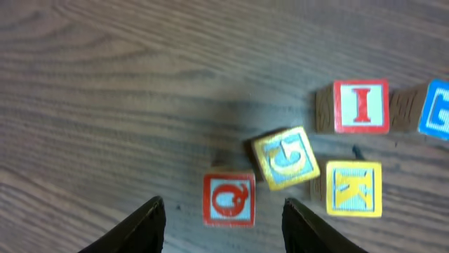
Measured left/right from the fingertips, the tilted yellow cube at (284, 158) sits 3.4 centimetres right.
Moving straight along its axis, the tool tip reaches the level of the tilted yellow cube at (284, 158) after 3.6 centimetres.
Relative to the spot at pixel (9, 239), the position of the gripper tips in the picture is higher.
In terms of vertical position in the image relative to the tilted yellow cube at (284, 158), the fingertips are further down.
